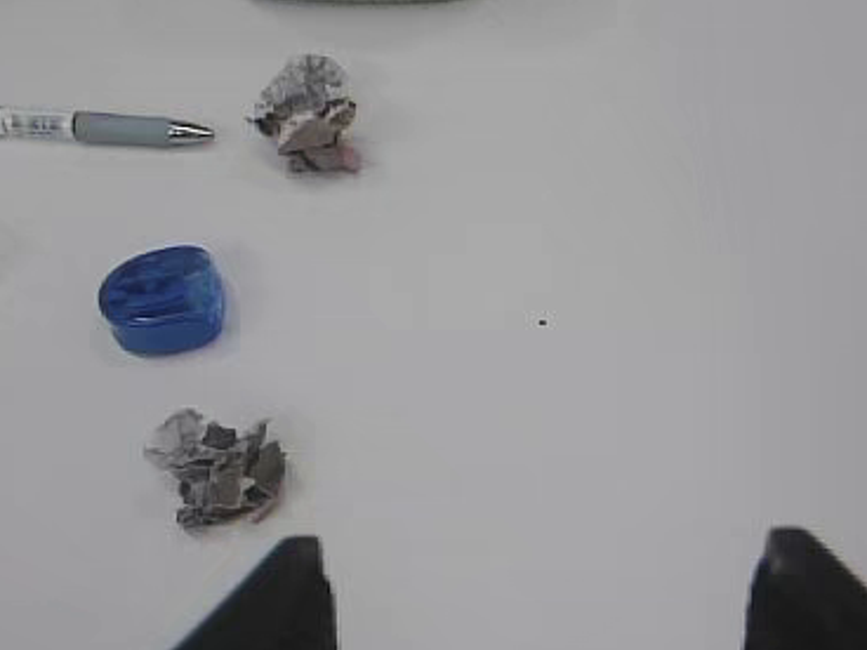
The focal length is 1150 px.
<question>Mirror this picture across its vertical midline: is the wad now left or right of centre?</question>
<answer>Right.</answer>
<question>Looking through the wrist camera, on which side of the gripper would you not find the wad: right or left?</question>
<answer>Right.</answer>
